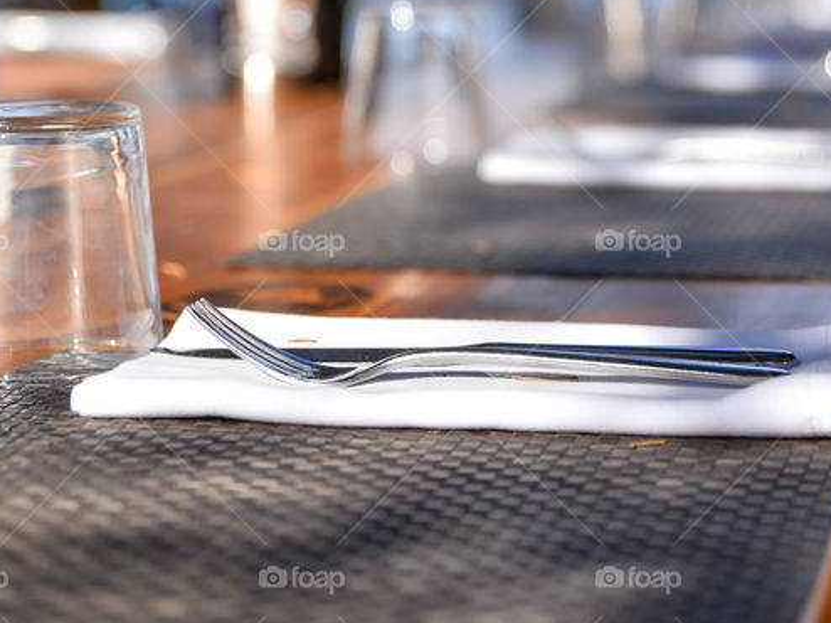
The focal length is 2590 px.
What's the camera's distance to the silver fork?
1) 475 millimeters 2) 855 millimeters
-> 2
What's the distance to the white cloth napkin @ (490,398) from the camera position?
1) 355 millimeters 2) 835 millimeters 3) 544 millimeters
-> 2
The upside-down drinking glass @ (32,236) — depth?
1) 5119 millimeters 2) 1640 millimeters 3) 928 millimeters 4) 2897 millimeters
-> 3
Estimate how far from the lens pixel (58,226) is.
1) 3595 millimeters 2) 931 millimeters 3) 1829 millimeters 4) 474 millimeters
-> 2
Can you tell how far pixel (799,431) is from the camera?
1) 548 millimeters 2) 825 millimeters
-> 2
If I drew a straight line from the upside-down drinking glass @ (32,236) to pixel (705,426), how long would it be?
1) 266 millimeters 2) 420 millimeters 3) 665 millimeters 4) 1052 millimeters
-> 1
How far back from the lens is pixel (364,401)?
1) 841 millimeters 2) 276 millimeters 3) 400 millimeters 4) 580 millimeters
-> 1
